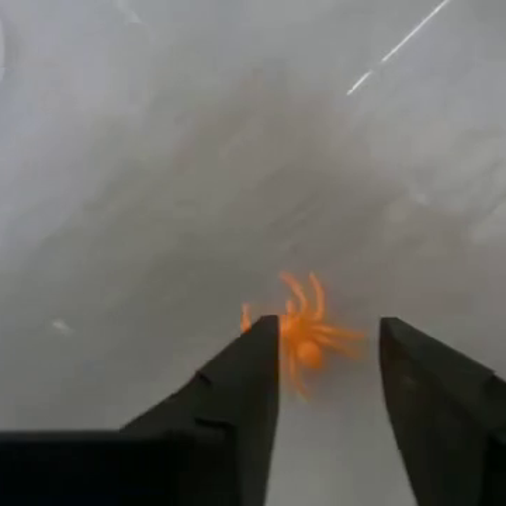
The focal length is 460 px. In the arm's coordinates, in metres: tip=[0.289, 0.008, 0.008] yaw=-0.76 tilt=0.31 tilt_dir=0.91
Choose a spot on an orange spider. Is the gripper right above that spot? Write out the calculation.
Orange spider: pixel (300, 338)
Where the gripper would land: (328, 325)
Offset right in the image ≈ -0.007 m
Offset up in the image ≈ -0.004 m
Image right, in the arm's axes = (cos(yaw), sin(yaw)) = (cos(-0.76), sin(-0.76)) = (0.725, -0.689)
Image up, in the arm's axes = (-sin(yaw), cos(yaw)) = (0.689, 0.725)
Move = offset right × image right + offset up × image up = -0.007 × (0.725, -0.689) + (-0.004) × (0.689, 0.725) = (-0.008, 0.002) m
New position = tip + move = (0.289, 0.008) + (-0.008, 0.002) = (0.281, 0.010) m
Distance to move = √((-0.008)² + 0.002²) = 0.008 m
Lined up (within 0.02 m)? 0.008 < 0.02, so yes
